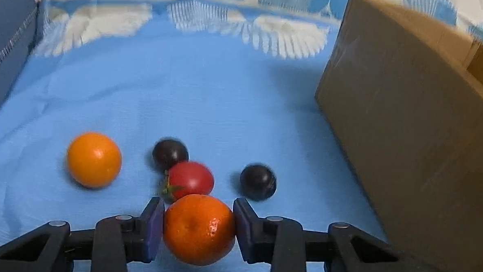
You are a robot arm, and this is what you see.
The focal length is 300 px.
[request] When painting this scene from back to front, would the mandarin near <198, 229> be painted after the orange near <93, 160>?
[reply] Yes
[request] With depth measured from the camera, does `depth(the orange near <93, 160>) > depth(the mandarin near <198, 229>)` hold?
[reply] Yes
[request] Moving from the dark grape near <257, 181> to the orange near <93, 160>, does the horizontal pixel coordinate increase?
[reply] No
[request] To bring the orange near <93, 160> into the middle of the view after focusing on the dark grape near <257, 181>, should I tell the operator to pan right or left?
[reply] Left
